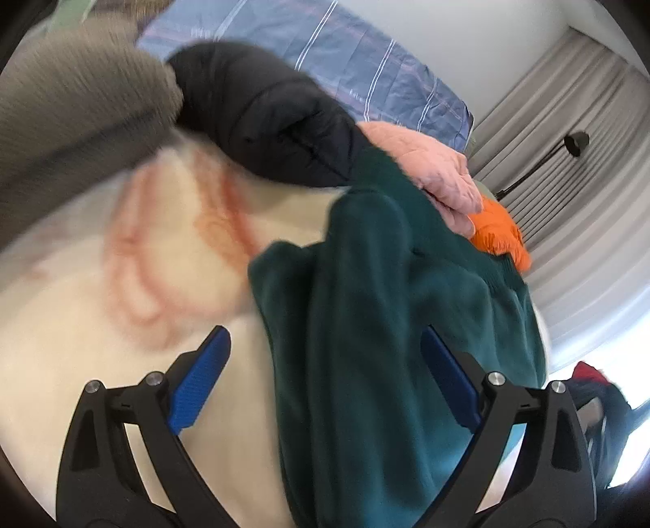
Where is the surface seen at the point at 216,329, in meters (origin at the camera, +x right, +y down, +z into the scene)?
(-0.049, 0.032, 0.104)

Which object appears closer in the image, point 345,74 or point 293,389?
point 293,389

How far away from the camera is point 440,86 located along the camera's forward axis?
913 mm

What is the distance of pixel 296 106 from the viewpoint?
164 mm

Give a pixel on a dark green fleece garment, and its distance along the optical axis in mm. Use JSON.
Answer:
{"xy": [366, 325], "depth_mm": 98}

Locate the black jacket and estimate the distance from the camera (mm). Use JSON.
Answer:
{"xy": [268, 122], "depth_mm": 164}

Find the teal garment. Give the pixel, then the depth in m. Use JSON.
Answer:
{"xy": [390, 325], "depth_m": 0.097}

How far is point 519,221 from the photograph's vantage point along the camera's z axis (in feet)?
3.535

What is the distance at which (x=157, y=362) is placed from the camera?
9.7 cm

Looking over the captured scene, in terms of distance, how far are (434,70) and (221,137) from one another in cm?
137.4

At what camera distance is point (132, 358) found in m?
0.091

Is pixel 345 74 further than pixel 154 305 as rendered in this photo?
Yes

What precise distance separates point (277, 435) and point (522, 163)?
1.700 meters

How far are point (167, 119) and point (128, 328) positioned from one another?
0.563 ft

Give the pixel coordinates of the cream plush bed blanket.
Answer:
[102, 345]

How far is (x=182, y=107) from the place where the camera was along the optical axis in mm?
197

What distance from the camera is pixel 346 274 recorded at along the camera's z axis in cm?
10.8

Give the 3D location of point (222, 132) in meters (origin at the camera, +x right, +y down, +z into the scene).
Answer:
(-0.087, -0.108, 0.183)

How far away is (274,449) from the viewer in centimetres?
10.0

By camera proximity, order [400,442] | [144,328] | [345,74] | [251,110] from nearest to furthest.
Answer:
1. [400,442]
2. [144,328]
3. [251,110]
4. [345,74]

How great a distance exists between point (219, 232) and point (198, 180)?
0.057 m
